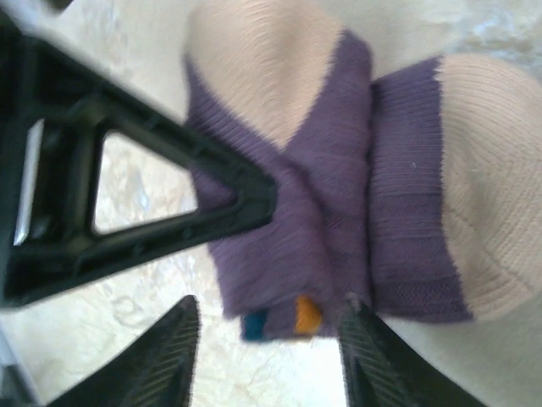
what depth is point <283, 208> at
108 mm.
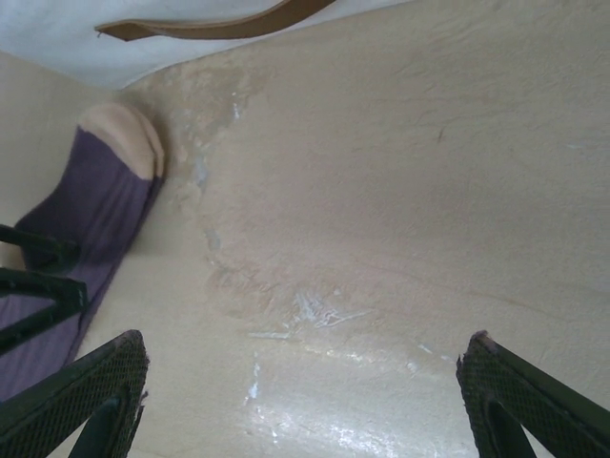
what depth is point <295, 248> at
203 mm.
